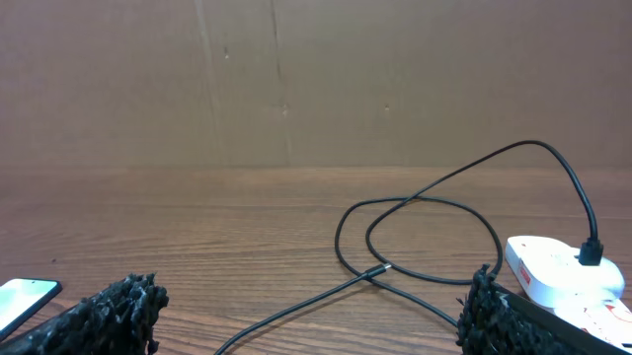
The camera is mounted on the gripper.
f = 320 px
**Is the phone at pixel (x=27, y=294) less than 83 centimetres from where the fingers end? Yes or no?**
yes

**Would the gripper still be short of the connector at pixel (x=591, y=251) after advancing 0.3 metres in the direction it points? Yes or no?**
no

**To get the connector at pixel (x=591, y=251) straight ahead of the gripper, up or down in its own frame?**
down

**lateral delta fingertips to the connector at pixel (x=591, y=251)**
0.229 metres right

